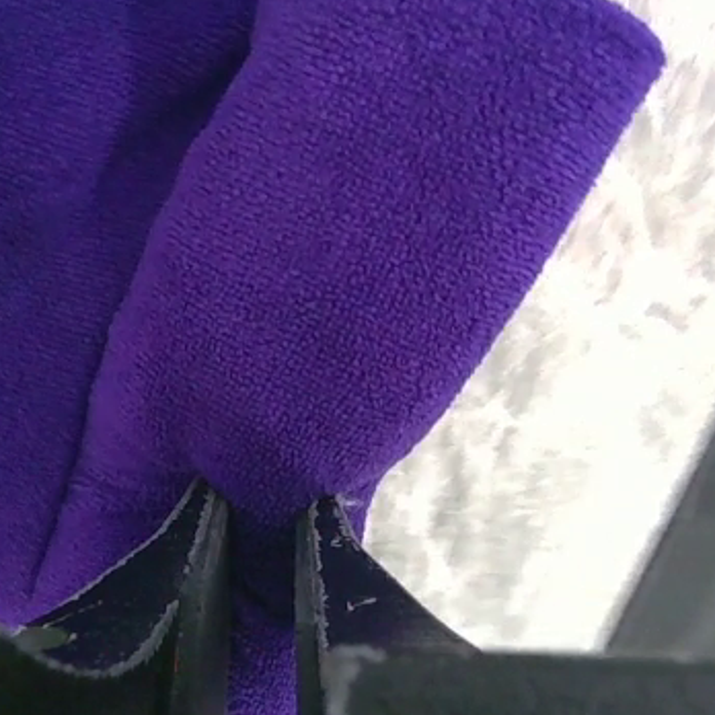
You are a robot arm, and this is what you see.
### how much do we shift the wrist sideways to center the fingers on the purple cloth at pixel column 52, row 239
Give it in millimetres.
36 mm to the left.

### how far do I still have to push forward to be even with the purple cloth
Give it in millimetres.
24 mm.

